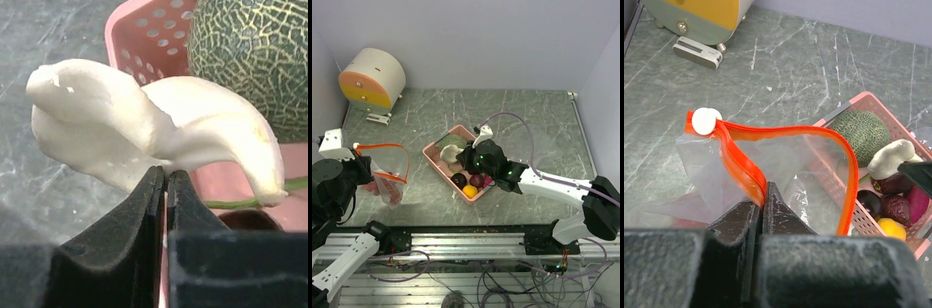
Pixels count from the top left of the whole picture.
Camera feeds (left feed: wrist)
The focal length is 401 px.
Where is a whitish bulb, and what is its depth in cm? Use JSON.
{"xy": [146, 127], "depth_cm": 12.3}
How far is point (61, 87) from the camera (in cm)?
12.6
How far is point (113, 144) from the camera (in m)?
0.15
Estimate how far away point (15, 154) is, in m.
0.41
